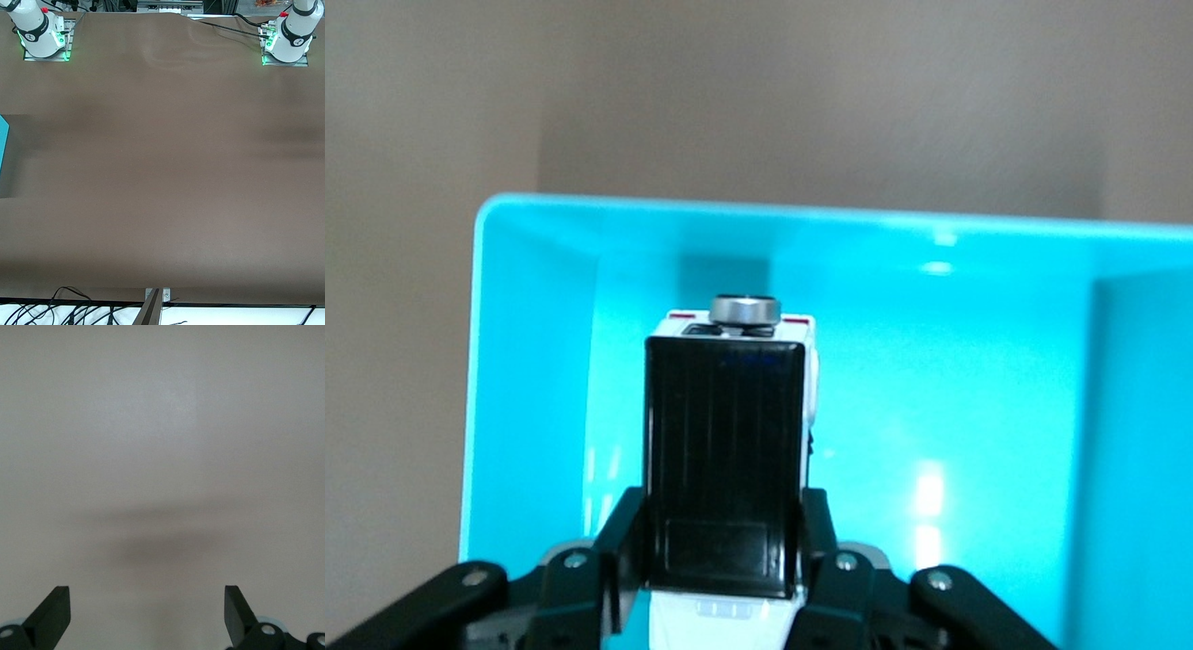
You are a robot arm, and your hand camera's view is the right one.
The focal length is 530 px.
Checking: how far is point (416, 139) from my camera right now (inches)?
13.3 in
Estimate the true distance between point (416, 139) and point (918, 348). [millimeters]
345 mm
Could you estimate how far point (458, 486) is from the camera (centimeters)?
34.1 cm
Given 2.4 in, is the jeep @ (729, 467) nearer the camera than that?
No
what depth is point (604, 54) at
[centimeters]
32.2 cm
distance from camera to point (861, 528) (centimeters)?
31.0 cm
